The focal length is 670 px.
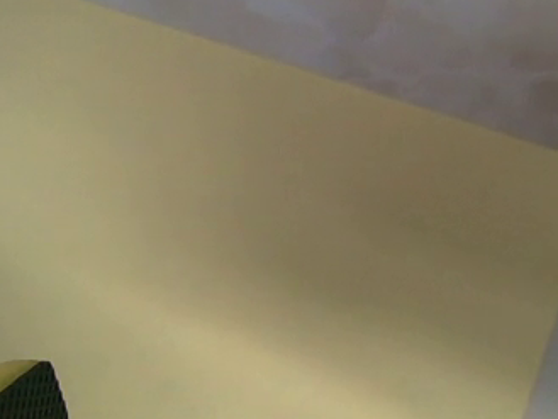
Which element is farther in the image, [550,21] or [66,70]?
[66,70]

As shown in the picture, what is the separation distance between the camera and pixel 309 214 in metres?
0.141

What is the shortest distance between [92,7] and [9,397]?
0.311 ft

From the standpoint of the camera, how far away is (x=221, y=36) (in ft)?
0.476

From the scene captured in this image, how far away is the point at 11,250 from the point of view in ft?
0.543

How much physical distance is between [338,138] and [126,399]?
7.5 cm

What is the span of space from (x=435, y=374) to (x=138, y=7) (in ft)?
0.333

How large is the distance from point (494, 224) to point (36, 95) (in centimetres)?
10.7

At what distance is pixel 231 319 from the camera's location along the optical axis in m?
0.148

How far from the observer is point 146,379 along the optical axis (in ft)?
0.511

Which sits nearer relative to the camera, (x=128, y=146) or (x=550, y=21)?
(x=550, y=21)

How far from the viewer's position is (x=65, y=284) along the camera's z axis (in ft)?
0.528

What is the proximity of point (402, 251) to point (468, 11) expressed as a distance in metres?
0.051

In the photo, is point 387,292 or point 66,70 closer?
point 387,292

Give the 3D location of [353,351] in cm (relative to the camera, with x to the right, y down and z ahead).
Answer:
(1.6, 2.9, 14.0)

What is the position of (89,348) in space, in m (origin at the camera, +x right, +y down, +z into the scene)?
(-0.041, 0.030, 0.160)

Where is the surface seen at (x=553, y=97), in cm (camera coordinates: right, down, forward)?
(5.4, -2.2, 12.3)

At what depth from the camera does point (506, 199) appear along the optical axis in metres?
0.127

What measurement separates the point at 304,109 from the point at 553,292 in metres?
0.062

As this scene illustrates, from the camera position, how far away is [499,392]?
13.1 centimetres

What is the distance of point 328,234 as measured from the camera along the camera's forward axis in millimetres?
140
